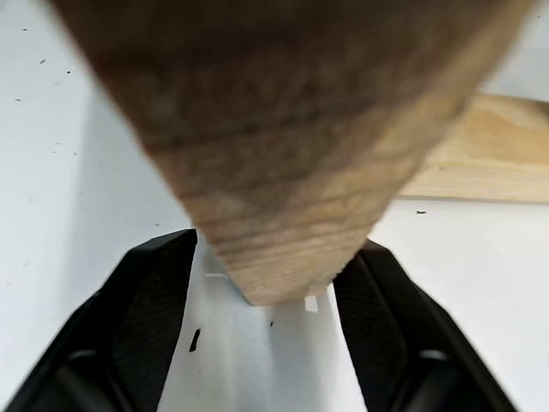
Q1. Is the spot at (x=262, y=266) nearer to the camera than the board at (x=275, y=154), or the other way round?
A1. From the camera's viewpoint, the closer of the board at (x=275, y=154) and the spot at (x=262, y=266) is the board at (x=275, y=154).

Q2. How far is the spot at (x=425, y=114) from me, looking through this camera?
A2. The camera is separated from the spot at (x=425, y=114) by 3.7 cm.

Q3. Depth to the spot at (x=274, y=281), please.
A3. The camera sees the spot at (x=274, y=281) at a depth of 8.1 cm.

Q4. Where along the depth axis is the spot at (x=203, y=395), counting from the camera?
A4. The distance between the lens and the spot at (x=203, y=395) is 8.6 cm.

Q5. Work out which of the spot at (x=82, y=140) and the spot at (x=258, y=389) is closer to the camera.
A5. Of the two, the spot at (x=82, y=140) and the spot at (x=258, y=389), the one nearest the camera is the spot at (x=258, y=389).

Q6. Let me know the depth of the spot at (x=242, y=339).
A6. In camera coordinates, the spot at (x=242, y=339) has a depth of 9.4 cm.

